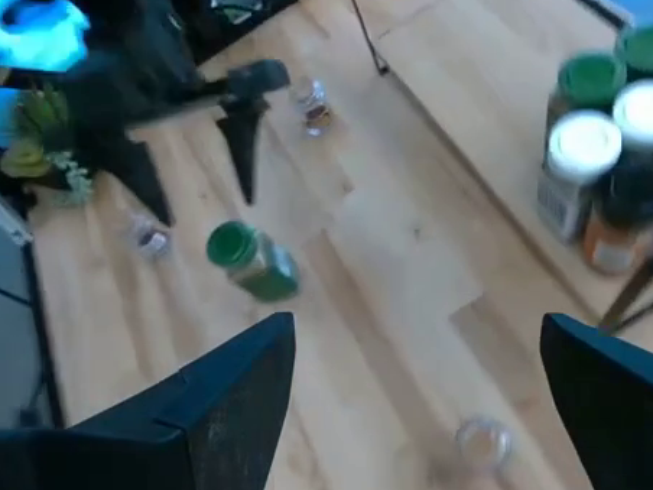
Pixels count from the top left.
- How much distance separates the camera from point (454, 279)? Round it.
- It's roughly 17 inches from the lens.
- How far apart, point to point, are point (408, 295) and point (146, 161)? Round it.
- ~10 inches
- Figure out whether point (581, 386) or point (146, 161) is nearer the camera.
- Should be point (581, 386).
- Is point (480, 466) more remote from the camera than point (533, 151)? Write 1 for yes and 0 for no.
- 0
- Tell me whether point (408, 295) is closer to the camera than point (12, 347). Write 1 for yes and 0 for no.
- 1
- Estimate the distance that separates point (12, 347) and point (454, 279). Round it.
- About 21 inches.
